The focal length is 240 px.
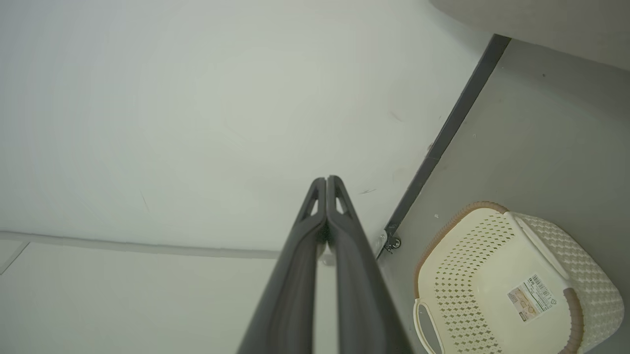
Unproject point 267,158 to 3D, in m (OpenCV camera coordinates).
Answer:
(-0.122, -0.046, 0.642)

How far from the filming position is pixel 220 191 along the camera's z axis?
0.70m

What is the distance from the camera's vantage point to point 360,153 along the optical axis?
654mm

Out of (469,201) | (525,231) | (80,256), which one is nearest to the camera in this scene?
(525,231)

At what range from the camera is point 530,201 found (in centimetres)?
43.6

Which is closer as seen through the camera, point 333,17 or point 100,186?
point 333,17

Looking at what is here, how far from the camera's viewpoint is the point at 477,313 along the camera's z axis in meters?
0.49

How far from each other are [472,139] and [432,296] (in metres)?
0.38

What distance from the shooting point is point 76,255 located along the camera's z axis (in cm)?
73.1

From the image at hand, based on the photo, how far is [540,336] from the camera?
0.38 meters

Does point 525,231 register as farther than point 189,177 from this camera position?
No

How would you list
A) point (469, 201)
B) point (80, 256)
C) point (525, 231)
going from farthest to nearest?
point (80, 256) > point (469, 201) > point (525, 231)

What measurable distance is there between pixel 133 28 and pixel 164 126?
20.1 centimetres

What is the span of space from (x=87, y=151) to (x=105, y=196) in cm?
15.7

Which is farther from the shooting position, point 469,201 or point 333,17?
point 469,201

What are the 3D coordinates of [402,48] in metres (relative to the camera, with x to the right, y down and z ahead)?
(0.181, -0.257, 0.490)

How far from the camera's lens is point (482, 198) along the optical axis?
537mm

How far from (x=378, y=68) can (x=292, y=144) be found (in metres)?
0.26

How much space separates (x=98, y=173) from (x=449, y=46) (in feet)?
2.91

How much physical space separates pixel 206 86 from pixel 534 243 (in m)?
0.61

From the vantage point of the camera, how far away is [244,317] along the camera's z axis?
0.71 meters

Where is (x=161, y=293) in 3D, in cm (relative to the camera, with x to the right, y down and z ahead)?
(-45.0, 35.1, 71.0)

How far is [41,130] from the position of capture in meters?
0.53
